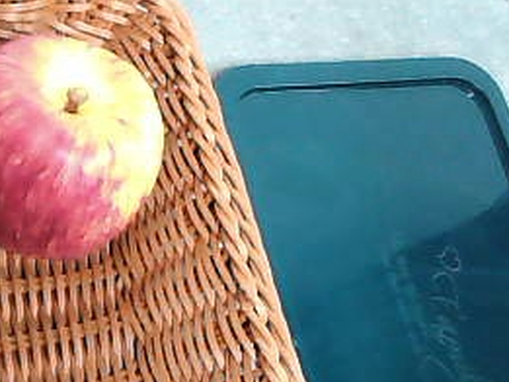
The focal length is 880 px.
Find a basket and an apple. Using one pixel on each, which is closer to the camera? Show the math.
Basket: pixel (147, 357), depth ~ 32.9 cm
Apple: pixel (57, 162), depth ~ 27.7 cm
Depths: 27.7 < 32.9
Closer to the camera: apple
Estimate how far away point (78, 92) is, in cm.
28.8
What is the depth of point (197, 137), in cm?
31.7
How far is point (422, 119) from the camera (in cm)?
43.6
